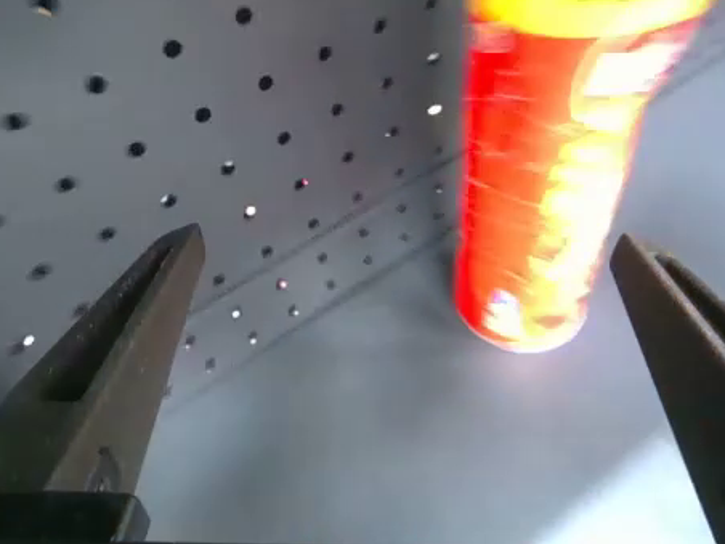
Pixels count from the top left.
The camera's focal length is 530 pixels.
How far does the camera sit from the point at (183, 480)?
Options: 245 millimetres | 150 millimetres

245 millimetres

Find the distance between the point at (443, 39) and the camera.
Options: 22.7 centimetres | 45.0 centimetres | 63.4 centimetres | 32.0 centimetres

22.7 centimetres

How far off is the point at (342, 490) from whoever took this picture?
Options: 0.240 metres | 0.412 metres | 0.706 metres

0.240 metres

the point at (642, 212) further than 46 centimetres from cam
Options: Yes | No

No

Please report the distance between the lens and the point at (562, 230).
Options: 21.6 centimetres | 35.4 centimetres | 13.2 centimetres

21.6 centimetres

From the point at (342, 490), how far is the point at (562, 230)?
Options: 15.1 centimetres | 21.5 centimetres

15.1 centimetres

